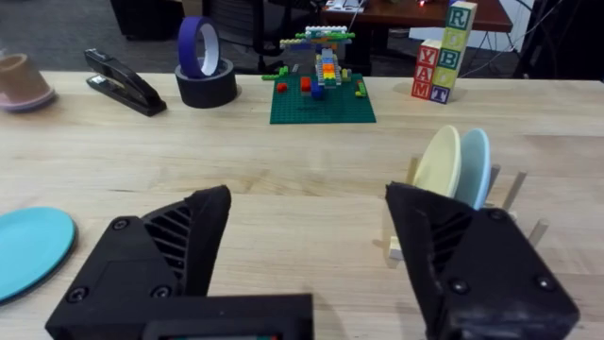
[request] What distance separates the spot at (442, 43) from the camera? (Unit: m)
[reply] about 0.514 meters
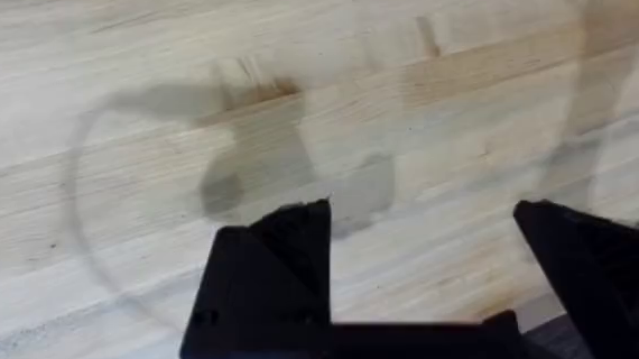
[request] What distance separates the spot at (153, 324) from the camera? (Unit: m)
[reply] about 0.397 meters
